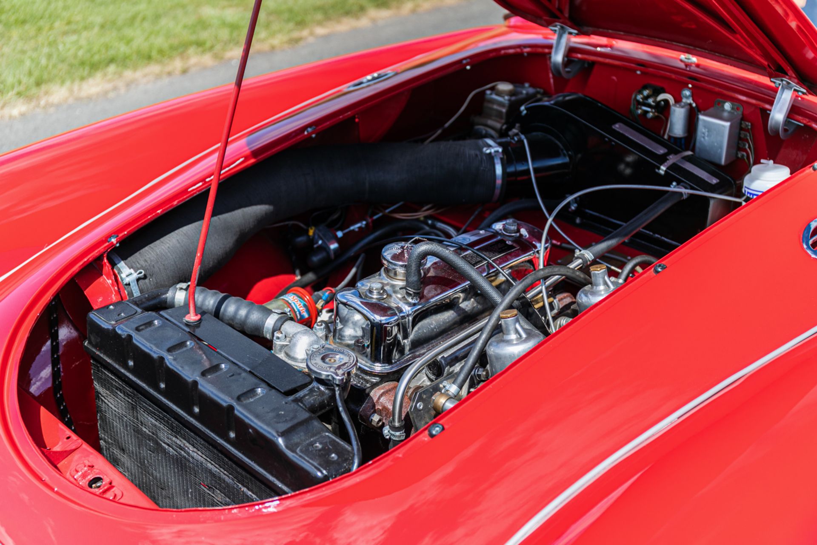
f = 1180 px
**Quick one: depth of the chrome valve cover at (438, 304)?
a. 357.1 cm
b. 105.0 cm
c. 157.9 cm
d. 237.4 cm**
c. 157.9 cm

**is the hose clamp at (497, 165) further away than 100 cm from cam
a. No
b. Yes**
b. Yes

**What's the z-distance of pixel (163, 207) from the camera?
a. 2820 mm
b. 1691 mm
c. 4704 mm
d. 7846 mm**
b. 1691 mm

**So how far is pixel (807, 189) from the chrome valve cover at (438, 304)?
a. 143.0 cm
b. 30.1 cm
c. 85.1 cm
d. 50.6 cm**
d. 50.6 cm

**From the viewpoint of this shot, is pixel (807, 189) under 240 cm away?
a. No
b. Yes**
b. Yes

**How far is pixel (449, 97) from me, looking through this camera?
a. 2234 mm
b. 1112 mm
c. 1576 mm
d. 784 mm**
a. 2234 mm

